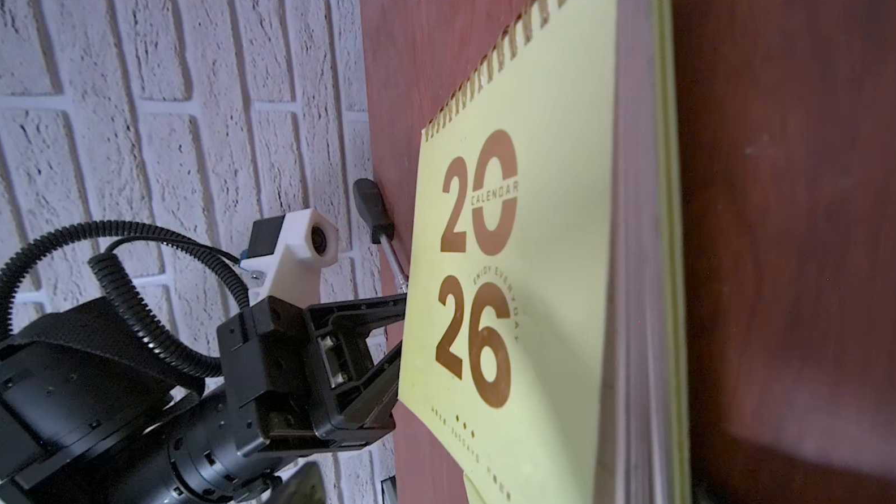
[request] Work out how far the black ribbed hose at (180, 356) is from the camera's viewpoint. I need it in cm. Leave out the unit.
[reply] 20.2
[request] The black ribbed hose at (180, 356), left or right of the fingertips, and how much (cm)?
[reply] left by 17.0
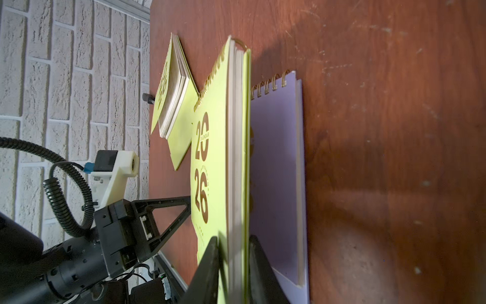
[request] Work out how far the black ribbed hose at (76, 230) is from the camera's viewpoint. I need it in cm. Leave out the unit.
[reply] 19.2
[request] The black ribbed hose at (76, 230), left or right of the fingertips, and how much (cm)?
[reply] left by 18.1
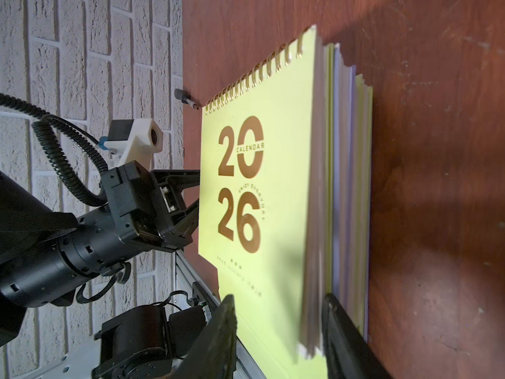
[request] Work out how far the black ribbed hose at (60, 165) is from the camera's viewpoint. I need it in cm. Leave out the unit.
[reply] 17.2
[request] The black ribbed hose at (60, 165), left or right of the fingertips, and how much (cm)?
[reply] left by 18.1
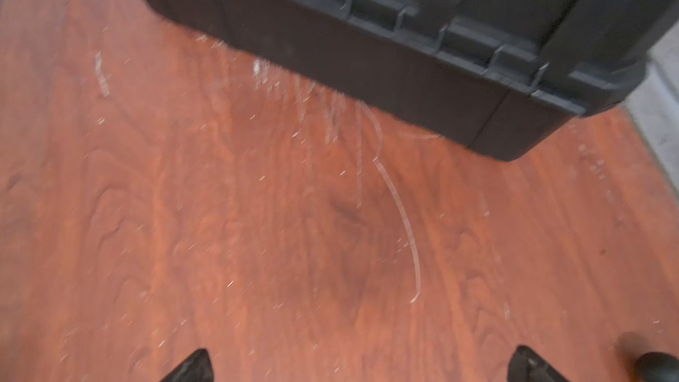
[request] Work out how far the toolbox at (491, 36) is from the camera's viewpoint. I need it in cm. Leave out the unit.
[reply] 16.6
[request] The toolbox at (491, 36), left or right of the fingertips, and how much (cm)?
[reply] right by 6.9
